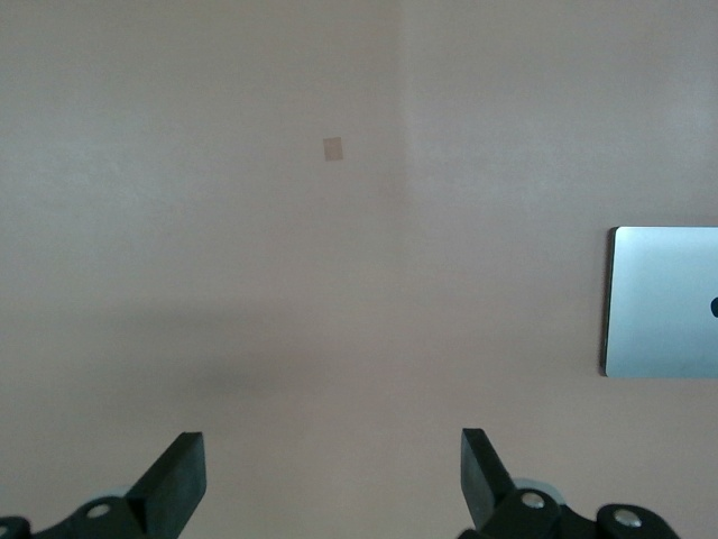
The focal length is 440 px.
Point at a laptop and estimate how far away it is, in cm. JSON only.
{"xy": [662, 285], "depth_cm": 59.1}
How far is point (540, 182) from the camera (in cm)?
58.2
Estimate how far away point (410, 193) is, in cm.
58.4
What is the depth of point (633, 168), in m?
0.58
